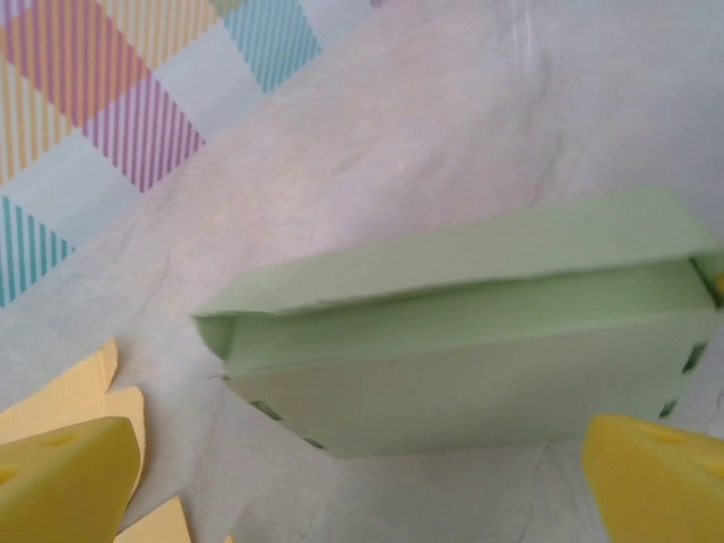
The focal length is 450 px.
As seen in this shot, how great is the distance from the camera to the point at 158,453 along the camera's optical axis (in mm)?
265

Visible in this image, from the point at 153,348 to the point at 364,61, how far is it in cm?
33.7

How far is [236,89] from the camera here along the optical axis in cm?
48.2

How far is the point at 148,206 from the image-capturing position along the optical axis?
43.5 cm

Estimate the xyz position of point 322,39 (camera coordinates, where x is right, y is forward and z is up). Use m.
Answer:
(-0.038, 0.515, 0.273)

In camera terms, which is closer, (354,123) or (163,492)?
(163,492)

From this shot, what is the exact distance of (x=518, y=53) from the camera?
367 mm

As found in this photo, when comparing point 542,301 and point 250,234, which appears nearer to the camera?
point 542,301

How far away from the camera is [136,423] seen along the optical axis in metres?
0.272

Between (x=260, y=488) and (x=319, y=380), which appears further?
(x=260, y=488)

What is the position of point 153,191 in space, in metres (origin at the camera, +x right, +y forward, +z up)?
(-0.205, 0.448, 0.082)

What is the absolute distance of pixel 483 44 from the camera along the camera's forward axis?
39.2 cm

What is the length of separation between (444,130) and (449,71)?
80mm

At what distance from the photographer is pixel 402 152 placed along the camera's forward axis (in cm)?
34.6

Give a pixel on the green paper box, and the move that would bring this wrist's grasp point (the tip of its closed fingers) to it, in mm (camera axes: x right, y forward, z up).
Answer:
(475, 341), offset (34, 34, 16)

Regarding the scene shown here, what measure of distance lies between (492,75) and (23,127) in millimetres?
405

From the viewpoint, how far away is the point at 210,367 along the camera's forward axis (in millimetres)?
290

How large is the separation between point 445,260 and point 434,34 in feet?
1.244
